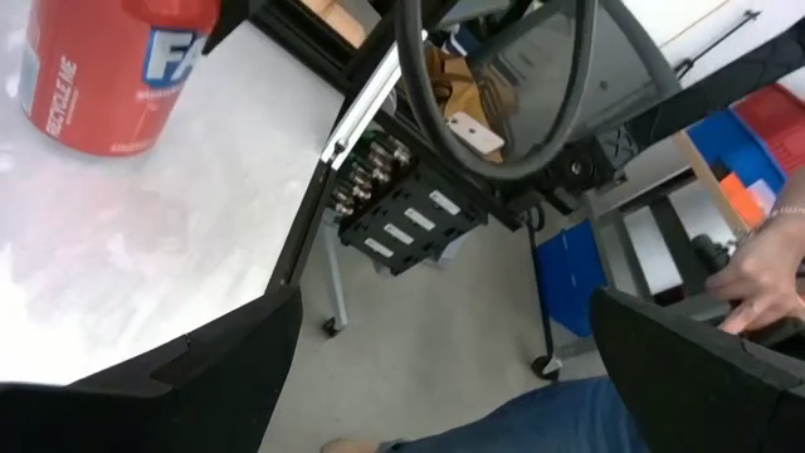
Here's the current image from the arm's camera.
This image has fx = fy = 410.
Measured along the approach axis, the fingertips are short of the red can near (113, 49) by 10 centimetres.
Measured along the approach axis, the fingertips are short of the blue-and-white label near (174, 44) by 11 centimetres.
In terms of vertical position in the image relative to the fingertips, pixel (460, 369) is further down.
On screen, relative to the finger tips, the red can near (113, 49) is higher.
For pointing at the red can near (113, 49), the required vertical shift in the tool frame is up.
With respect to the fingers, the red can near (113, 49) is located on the left.
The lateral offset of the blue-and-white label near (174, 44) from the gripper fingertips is 12 centimetres to the left.
